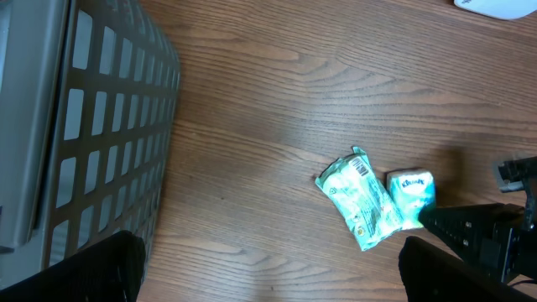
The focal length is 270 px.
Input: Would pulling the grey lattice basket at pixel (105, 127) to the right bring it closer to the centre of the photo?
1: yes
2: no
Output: 1
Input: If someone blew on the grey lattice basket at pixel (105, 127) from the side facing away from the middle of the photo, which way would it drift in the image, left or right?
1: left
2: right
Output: 2
